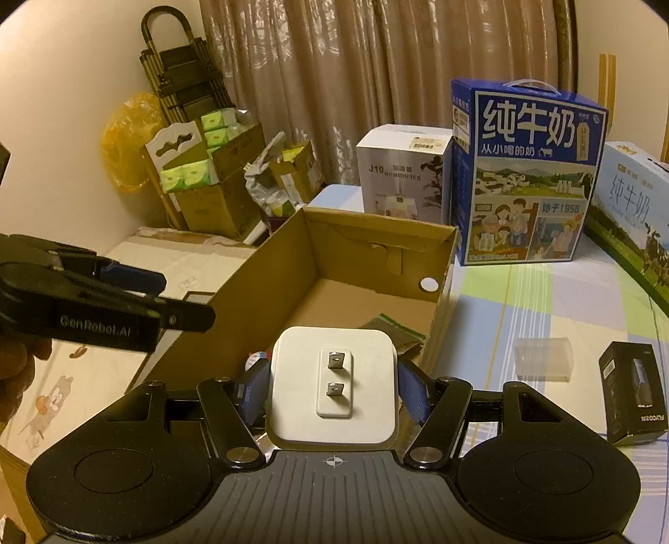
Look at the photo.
1. What's the range from the camera to the white square plug adapter at 333,383?
Approximately 11.5 centimetres
2. how far away is point 319,272 from the camera in this shot
Approximately 49.1 centimetres
3. I need to know which is nearer the camera, point 557,376 or point 152,441.
Point 152,441
4. Range to point 554,291?
Approximately 40.2 centimetres
